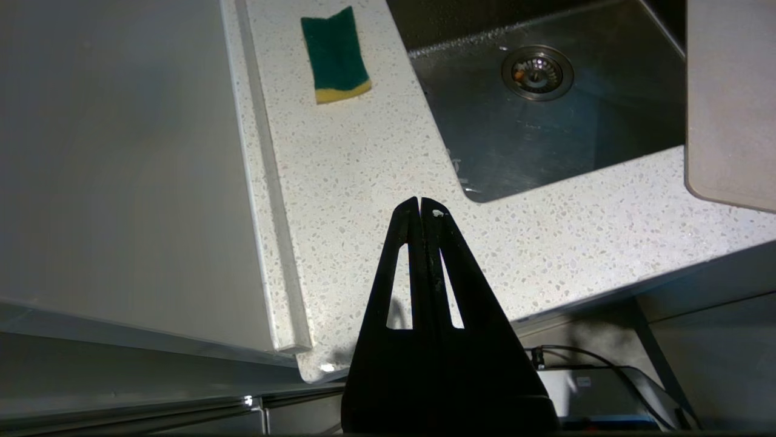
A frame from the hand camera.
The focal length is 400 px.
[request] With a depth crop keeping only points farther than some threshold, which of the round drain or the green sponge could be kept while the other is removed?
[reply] The round drain
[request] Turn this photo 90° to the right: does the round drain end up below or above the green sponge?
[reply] Below
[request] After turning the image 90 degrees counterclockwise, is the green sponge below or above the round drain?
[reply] Below
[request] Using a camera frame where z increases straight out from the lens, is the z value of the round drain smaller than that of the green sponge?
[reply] No
